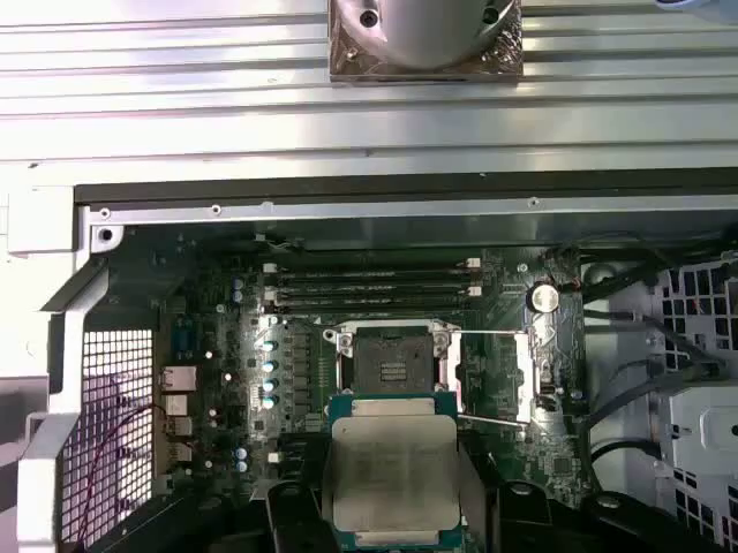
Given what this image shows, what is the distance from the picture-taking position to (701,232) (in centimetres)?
31.4

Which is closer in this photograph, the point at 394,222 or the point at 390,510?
the point at 390,510

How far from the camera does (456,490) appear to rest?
0.15 metres

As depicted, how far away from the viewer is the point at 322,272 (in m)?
0.34

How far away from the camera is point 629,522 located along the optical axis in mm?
98

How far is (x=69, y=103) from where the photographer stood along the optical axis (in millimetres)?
378

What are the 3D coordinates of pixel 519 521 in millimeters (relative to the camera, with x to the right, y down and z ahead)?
(34, 53, 100)

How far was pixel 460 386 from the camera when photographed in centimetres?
32.9

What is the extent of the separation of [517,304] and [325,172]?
185 mm

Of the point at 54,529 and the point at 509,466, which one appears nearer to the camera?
the point at 54,529

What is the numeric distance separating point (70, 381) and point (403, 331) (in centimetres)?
20.9

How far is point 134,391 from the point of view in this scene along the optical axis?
0.28m

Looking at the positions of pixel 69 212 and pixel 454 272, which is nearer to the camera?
pixel 69 212

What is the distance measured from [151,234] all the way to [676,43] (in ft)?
1.40

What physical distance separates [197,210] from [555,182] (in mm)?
156

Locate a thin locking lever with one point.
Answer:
(499, 422)

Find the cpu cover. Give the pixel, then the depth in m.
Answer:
(499, 371), 0.338 m

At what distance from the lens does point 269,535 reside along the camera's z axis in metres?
0.10

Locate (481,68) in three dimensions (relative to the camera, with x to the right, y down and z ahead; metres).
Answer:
(0.093, -0.173, 0.368)
